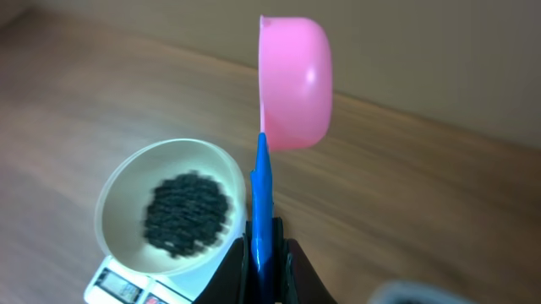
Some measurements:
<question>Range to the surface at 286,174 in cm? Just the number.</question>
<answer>43.8</answer>
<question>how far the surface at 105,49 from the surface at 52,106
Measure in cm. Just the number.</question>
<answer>18.2</answer>
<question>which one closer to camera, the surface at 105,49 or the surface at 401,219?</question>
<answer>surface at 401,219</answer>
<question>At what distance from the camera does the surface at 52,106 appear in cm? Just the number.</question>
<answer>55.2</answer>
